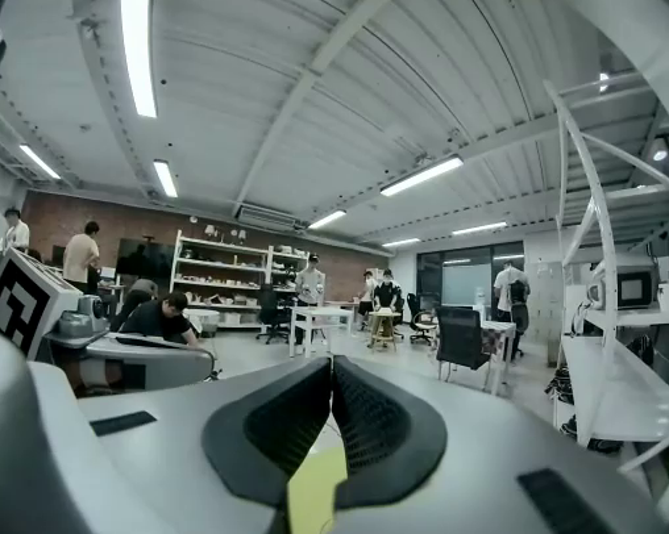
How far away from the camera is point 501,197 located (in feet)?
9.638

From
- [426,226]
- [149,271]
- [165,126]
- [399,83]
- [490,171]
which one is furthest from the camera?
[426,226]

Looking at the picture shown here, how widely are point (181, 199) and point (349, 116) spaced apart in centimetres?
387.0

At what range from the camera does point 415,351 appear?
338.4 centimetres

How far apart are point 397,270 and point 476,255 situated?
2.198 meters

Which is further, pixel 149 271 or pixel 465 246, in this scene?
pixel 465 246

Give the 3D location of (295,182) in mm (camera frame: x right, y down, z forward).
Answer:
(-662, -1448, 3195)

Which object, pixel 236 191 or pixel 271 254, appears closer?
pixel 236 191

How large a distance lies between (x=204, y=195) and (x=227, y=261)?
4.903 feet

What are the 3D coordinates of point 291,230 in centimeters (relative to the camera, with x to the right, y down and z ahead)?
(-108.4, -91.5, 492.3)

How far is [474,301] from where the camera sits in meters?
4.555

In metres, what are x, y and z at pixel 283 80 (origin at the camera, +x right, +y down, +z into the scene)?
(-0.450, -1.660, 1.346)

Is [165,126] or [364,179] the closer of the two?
[165,126]

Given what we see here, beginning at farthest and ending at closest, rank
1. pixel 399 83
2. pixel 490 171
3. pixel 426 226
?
pixel 426 226 > pixel 490 171 > pixel 399 83

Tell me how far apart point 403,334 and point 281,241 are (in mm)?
3823

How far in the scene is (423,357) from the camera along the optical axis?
120.91 inches

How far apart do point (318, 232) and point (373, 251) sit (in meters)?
1.703

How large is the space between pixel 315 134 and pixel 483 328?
2860 mm

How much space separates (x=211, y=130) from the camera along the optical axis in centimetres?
190.1

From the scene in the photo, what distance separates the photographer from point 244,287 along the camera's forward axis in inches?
152.73

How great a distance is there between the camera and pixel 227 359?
2.421 metres

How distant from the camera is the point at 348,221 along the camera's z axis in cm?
497.8

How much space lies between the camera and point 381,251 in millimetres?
5712
